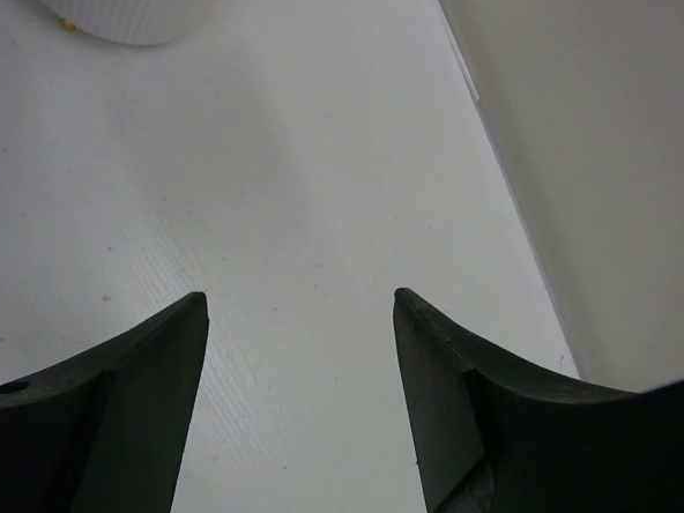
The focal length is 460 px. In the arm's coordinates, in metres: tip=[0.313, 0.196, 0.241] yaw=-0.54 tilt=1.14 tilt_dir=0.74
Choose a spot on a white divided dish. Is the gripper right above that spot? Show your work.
White divided dish: at (114, 7)
Spot straight below the gripper: (151, 315)
Gap right in the picture ~ -0.049 m
Gap up in the picture ~ 0.184 m
Picture right, in the arm's axes = (cos(yaw), sin(yaw)) = (cos(-0.54), sin(-0.54)) = (0.858, -0.514)
Picture up, in the arm's axes = (-sin(yaw), cos(yaw)) = (0.514, 0.858)
Move = gap right * picture right + gap up * picture up = -0.049 * (0.858, -0.514) + 0.184 * (0.514, 0.858) = (0.053, 0.183) m
Goal = tip + move = (0.313, 0.196) + (0.053, 0.183) = (0.366, 0.379) m
Distance to move = sqrt(0.053**2 + 0.183**2) = 0.191 m
Lined up (within 0.02 m)? 0.191 >= 0.02, so no
